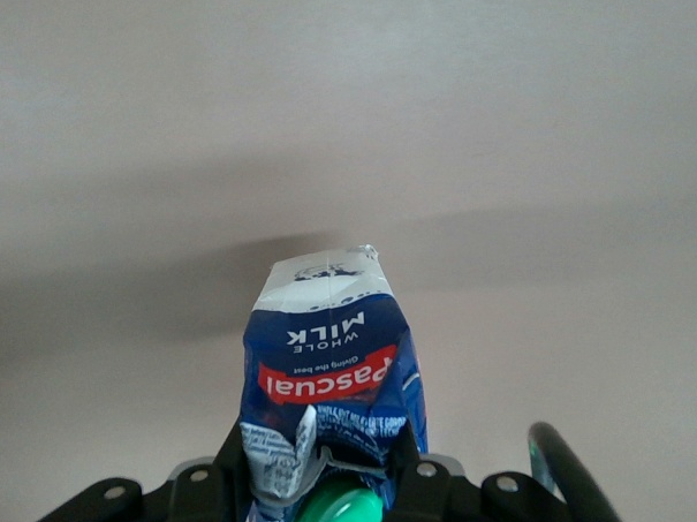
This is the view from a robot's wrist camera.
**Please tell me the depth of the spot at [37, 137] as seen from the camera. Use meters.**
The camera is 0.398 m from the spot at [37, 137].

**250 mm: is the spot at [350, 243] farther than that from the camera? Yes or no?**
Yes.

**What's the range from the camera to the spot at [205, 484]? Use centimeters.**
Somewhere near 11.0 cm.

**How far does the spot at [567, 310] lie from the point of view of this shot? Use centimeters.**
About 49.5 cm.

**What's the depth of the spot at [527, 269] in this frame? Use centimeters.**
Close to 47.4 cm.

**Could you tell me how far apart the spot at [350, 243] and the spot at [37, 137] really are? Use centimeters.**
About 29.9 cm, straight-line.

